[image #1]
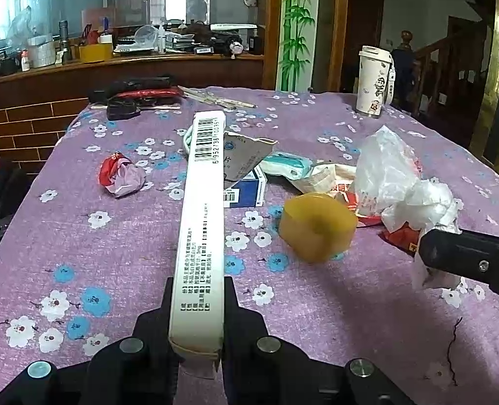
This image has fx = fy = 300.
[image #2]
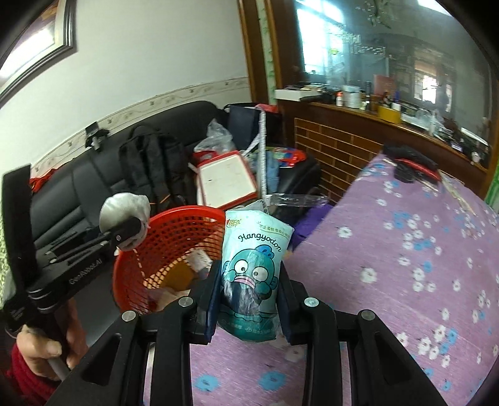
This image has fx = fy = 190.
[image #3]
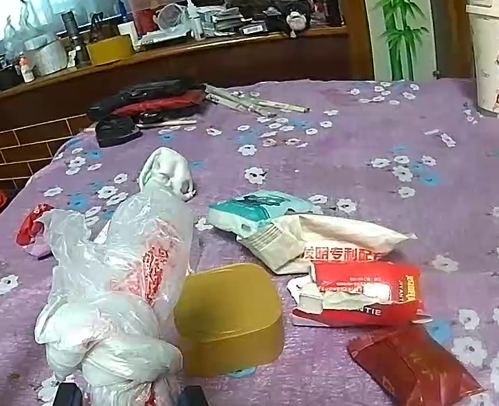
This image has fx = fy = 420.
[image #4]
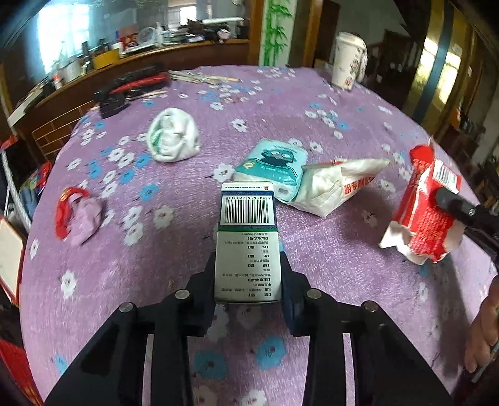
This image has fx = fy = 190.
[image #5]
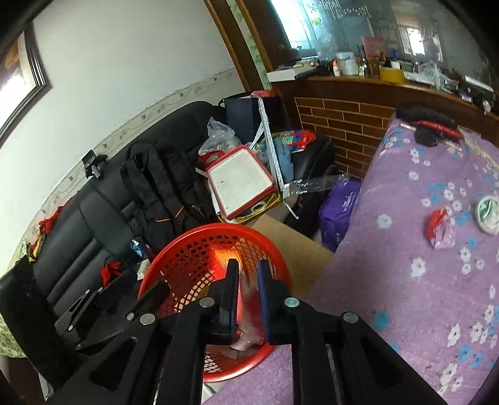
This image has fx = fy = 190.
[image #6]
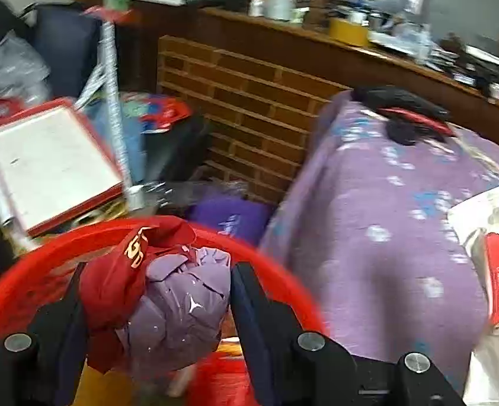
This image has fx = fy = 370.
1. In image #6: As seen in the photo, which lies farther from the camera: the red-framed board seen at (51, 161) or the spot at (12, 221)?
The red-framed board seen at (51, 161).
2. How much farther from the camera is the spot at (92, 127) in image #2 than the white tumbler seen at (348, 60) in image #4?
35.2 centimeters.
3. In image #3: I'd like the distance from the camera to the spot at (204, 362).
About 22.6 centimeters.
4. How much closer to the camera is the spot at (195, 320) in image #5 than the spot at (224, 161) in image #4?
13.9 centimeters.
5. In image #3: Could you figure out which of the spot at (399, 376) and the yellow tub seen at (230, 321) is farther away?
The yellow tub seen at (230, 321).
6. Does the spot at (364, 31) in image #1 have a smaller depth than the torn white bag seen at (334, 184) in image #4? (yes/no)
No.
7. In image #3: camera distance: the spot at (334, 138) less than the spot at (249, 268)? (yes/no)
No.
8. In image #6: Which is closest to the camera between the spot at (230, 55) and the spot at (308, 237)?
The spot at (308, 237).
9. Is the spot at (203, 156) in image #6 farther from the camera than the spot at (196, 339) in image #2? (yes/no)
Yes.
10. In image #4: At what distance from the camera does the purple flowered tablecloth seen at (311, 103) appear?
About 33.6 centimeters.
